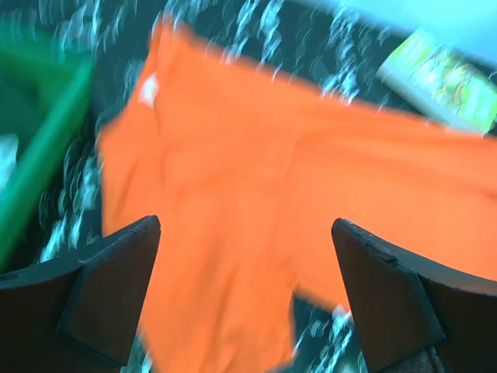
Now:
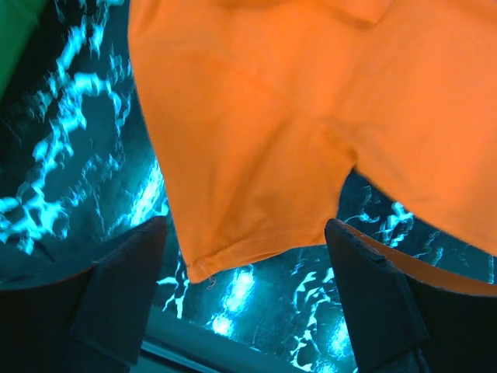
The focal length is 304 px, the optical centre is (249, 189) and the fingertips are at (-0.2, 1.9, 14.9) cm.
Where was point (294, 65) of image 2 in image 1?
[232, 224]
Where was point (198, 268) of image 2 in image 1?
out of view
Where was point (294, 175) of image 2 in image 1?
[252, 309]
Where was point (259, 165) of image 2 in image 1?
[224, 304]
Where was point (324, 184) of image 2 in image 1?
[275, 312]
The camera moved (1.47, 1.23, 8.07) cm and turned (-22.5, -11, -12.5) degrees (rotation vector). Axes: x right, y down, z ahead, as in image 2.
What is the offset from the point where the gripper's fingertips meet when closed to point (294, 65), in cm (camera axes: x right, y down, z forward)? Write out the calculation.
In image 1: (232, 224)
Lens distortion: small
With the camera's turn undone = (232, 224) rotated by (22.5, 11, 12.5) degrees = (297, 105)
Parallax in y = 105 − 65 = 40 px
Pixels from centre = 105 − 189 = -84 px
Depth = (focal length × move down − pixels from centre × move ahead) ÷ parallax = (304 × 1.23 − (-84) × 8.07) ÷ 40 = (373.92 − (-677.88)) ÷ 40 = 1051.8 ÷ 40 = 26.3 cm
Right of the camera = (x − centre x) × depth ÷ focal length = (294 − 249) × 26.3 ÷ 304 = 3.9 cm
Down from the camera = (y − centre y) × depth ÷ focal length = (65 − 189) × 26.3 ÷ 304 = -10.7 cm
Offset = (right, down, depth) − fingertips = (3.9, -10.7, 26.3) − (-0.2, 1.9, 14.9) = (4.1, -12.6, 11.4) cm
If I closed now, would that point be between the fingertips? no
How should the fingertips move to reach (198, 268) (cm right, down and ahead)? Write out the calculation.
In image 1: out of view, so can't triangulate
Depth ≈ 25.0 cm
Right of the camera = (x − centre x) × depth ÷ focal length = (198 − 249) × 25.0 ÷ 304 = -4.2 cm
Down from the camera = (y − centre y) × depth ÷ focal length = (268 − 189) × 25.0 ÷ 304 = 6.5 cm
Offset = (right, down, depth) − fingertips = (-4.2, 6.5, 25.0) − (-0.2, 1.9, 14.9) = (-4.0, 4.6, 10.1) cm
If I closed now, would that point be between the fingertips? no
